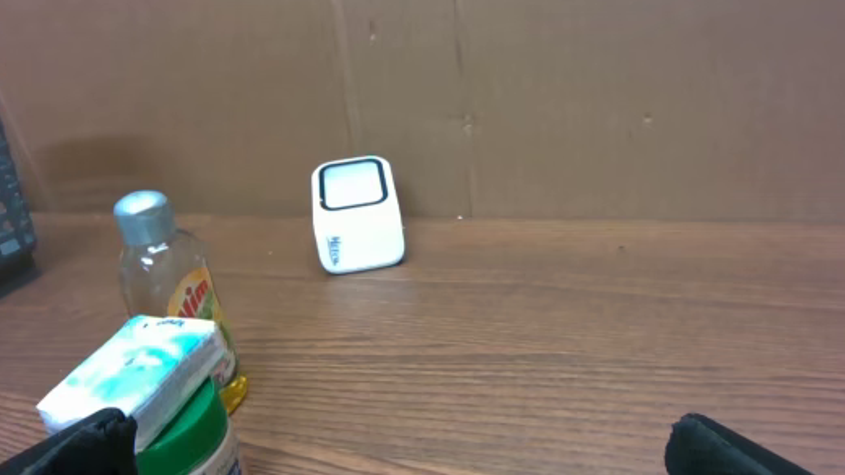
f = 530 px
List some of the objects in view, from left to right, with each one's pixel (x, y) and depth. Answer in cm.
white soap box: [151, 367]; 25.2 cm
clear dish soap bottle: [164, 271]; 32.5 cm
white digital timer: [357, 219]; 53.5 cm

